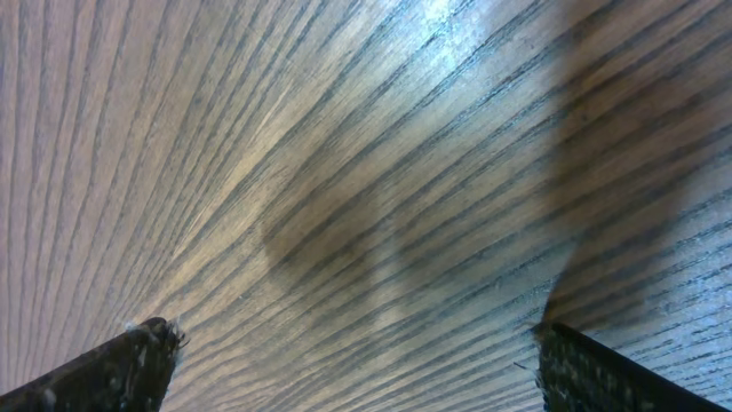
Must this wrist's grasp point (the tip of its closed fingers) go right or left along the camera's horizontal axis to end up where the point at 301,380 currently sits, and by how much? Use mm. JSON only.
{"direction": "left", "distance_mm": 25}

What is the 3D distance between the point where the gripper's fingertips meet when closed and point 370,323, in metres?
0.029

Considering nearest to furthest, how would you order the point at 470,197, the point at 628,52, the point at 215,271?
the point at 628,52 < the point at 470,197 < the point at 215,271

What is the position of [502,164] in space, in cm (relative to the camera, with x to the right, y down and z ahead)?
(3.3, -0.9, 8.7)

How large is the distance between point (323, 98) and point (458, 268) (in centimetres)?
5.9

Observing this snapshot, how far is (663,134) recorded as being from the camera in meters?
0.073

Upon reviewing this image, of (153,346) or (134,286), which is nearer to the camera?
(153,346)

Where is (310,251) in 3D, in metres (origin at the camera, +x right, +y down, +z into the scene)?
(-0.017, 0.015, 0.121)

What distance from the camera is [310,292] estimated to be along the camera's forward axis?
0.422 feet

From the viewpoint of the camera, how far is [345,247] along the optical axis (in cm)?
11.5

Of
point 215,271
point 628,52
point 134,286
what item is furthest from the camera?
point 134,286

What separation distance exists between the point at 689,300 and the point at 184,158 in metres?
0.146

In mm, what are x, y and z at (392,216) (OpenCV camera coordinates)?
(8, 3, 104)

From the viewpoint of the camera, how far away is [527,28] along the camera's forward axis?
7.4 centimetres

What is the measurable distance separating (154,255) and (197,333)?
41 millimetres

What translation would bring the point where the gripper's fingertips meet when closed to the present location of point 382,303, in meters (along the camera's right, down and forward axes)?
(0.007, -0.003, 0.023)

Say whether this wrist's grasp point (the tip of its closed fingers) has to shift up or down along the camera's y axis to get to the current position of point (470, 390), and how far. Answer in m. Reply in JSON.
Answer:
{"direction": "down", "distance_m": 0.025}

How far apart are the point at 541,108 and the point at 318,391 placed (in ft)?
0.435

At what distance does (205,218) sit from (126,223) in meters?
0.047

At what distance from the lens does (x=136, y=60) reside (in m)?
0.116

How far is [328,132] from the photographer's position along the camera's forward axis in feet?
0.330

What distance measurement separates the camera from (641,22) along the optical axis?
0.221 feet

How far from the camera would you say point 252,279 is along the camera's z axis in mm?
137

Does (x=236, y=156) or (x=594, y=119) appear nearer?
(x=594, y=119)

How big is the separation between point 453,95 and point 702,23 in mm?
44

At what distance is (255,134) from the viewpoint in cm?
11.0

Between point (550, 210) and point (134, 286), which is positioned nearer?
point (550, 210)
